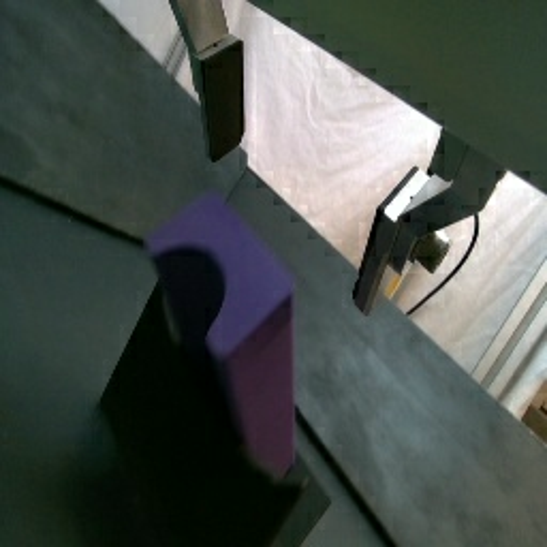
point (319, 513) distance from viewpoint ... 8.8 inches
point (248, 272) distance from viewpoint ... 5.1 inches
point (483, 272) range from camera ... 20.2 inches
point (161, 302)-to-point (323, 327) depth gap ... 9.9 inches
